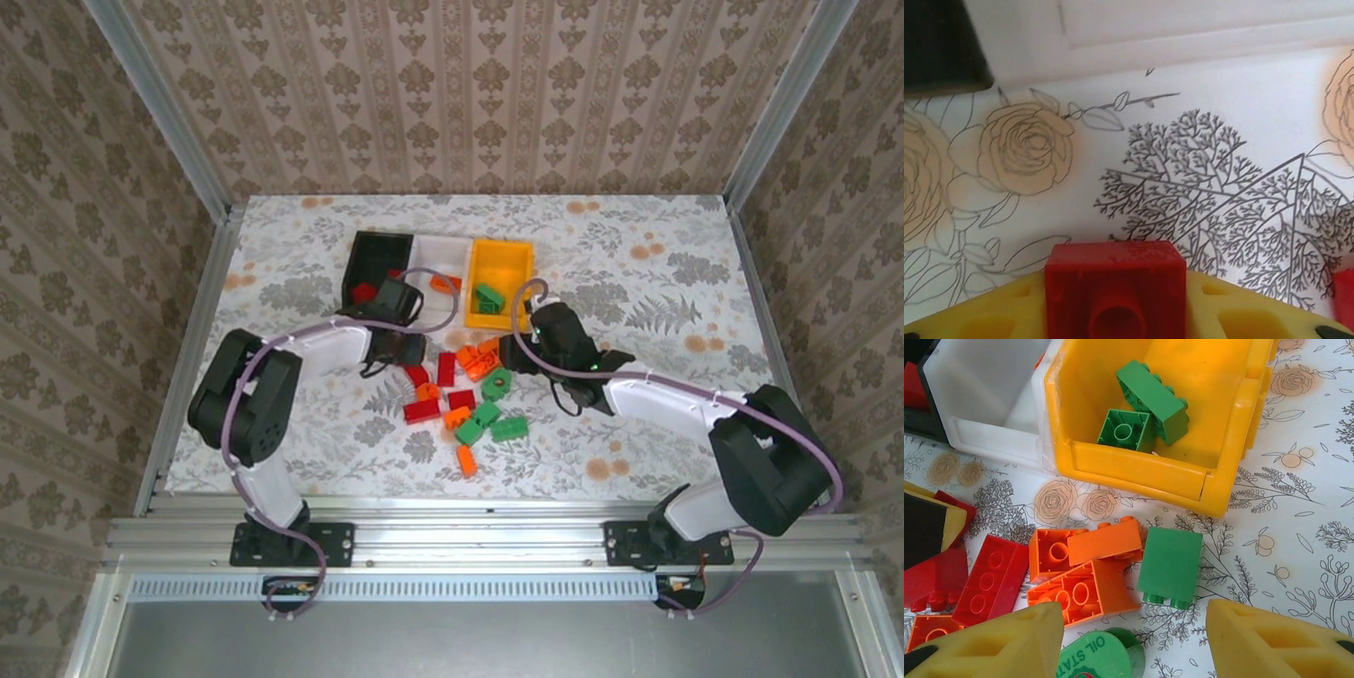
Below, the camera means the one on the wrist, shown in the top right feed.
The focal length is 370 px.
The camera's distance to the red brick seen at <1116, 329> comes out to 8.1 cm.
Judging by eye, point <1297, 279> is 11.0 cm from the camera.
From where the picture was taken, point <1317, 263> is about 11.0 cm away.
